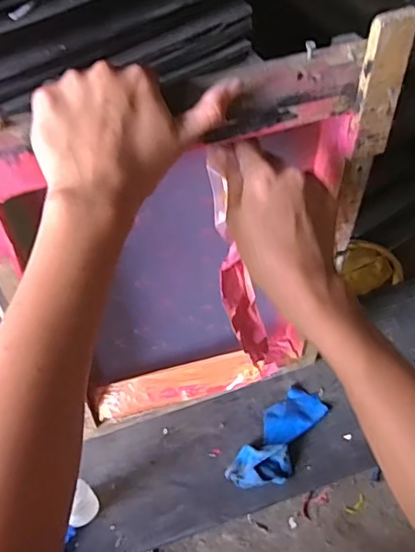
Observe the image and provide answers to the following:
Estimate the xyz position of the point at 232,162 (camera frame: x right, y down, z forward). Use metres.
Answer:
(0.018, -0.076, 0.363)

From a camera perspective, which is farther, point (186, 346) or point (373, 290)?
point (373, 290)

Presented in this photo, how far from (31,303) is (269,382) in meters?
0.455

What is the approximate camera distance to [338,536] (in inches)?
24.53

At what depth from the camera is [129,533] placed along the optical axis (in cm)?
57.0

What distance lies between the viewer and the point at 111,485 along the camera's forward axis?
0.591 m

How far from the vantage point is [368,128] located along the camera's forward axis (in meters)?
0.383

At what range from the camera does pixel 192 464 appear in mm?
605

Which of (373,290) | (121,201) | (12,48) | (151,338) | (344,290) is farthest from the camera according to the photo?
(373,290)

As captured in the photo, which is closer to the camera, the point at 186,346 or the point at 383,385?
the point at 383,385

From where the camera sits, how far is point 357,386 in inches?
12.77

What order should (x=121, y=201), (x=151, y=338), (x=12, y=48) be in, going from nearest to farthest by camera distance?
(x=121, y=201) < (x=12, y=48) < (x=151, y=338)

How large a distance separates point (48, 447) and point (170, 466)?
0.395m

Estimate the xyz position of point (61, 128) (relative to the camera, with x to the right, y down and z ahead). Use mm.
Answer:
(-81, -81, 302)

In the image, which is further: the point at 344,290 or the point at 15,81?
the point at 15,81

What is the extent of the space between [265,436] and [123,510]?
0.592 feet

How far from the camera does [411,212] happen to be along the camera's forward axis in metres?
0.769

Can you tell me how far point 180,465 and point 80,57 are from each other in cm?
43.5

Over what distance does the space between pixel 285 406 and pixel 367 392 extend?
334 mm

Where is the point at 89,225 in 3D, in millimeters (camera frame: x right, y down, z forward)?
(-62, -26, 284)

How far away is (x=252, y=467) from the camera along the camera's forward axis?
590mm

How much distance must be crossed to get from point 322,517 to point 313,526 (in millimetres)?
16

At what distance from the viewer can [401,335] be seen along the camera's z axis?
699 mm
